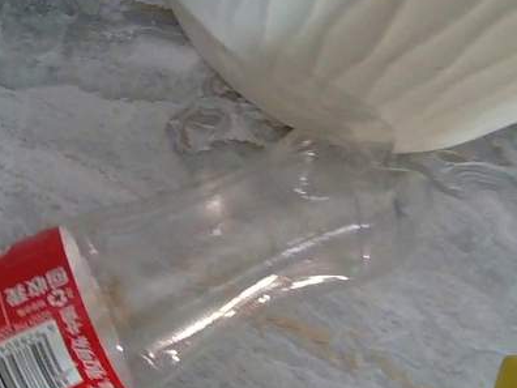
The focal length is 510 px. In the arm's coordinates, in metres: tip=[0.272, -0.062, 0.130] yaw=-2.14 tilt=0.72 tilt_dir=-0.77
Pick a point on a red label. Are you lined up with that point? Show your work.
Red label: pixel (39, 329)
Spot straight below the gripper: (189, 353)
Gap right in the picture ≈ -0.045 m
Gap up in the picture ≈ 0.009 m
Picture right, in the arm's axes = (cos(yaw), sin(yaw)) = (cos(-2.14), sin(-2.14)) = (-0.539, -0.842)
Picture up, in the arm's axes = (-sin(yaw), cos(yaw)) = (0.842, -0.539)
Move = gap right × picture right + gap up × picture up = -0.045 × (-0.539, -0.842) + 0.009 × (0.842, -0.539) = (0.032, 0.033) m
Goal = tip + move = (0.272, -0.062) + (0.032, 0.033) = (0.304, -0.029) m
Distance to move = √(0.032² + 0.033²) = 0.046 m
Lined up (within 0.02 m)? 0.046 ≥ 0.02, so no
